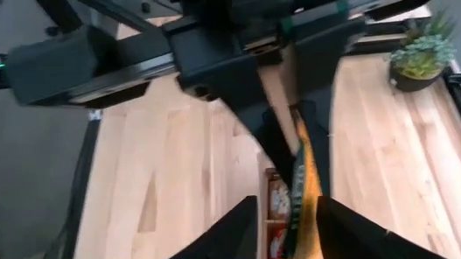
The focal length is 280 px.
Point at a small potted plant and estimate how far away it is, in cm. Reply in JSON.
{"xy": [420, 60], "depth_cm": 51.9}
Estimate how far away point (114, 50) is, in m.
0.118
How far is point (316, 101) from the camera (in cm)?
12.3
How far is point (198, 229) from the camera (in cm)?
47.8
